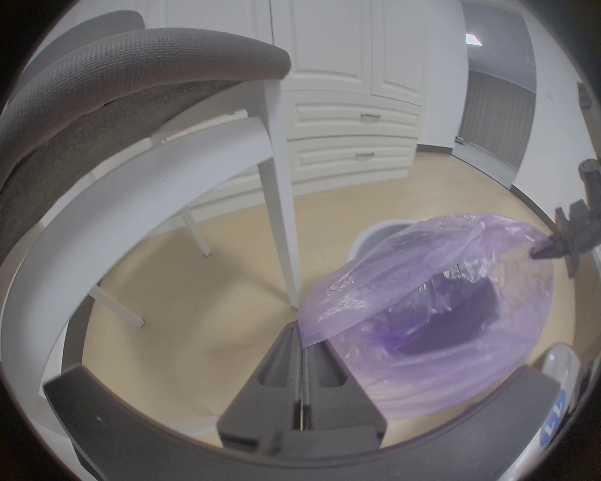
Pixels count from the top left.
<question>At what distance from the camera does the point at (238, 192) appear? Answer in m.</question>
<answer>approx. 0.651 m</answer>
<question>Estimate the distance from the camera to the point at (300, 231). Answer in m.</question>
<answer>approx. 0.588 m</answer>
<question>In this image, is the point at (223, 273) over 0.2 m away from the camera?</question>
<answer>yes</answer>
